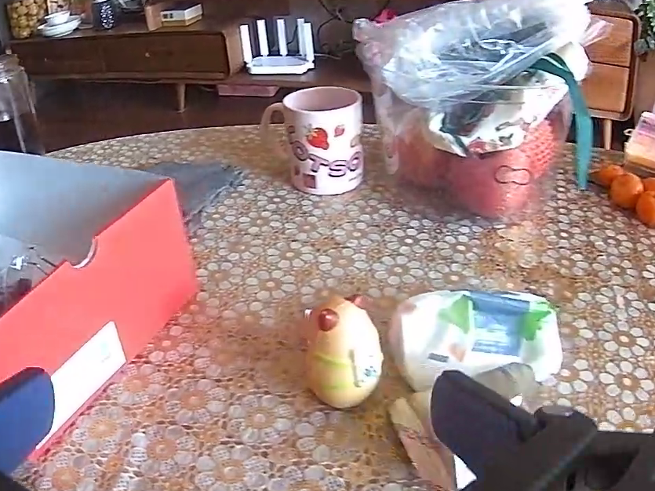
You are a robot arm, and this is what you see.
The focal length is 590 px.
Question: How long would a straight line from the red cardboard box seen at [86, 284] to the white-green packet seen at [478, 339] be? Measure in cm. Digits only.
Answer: 25.6

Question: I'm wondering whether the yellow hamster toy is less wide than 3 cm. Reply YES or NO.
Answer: NO.

